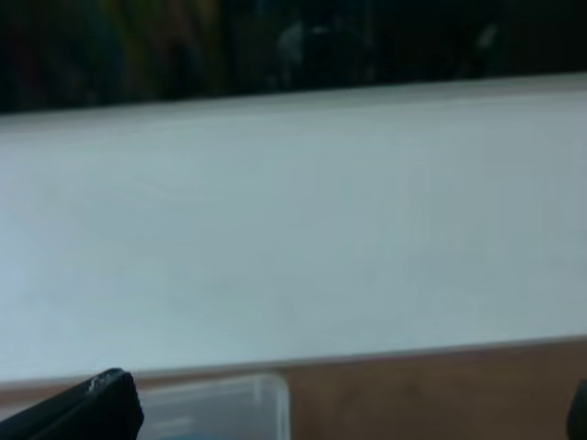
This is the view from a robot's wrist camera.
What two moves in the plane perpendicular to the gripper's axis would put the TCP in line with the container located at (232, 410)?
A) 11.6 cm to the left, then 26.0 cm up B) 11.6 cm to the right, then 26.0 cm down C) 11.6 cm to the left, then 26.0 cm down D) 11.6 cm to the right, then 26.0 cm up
C)
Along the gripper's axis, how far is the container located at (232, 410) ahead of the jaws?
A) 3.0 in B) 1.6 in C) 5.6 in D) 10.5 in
D)
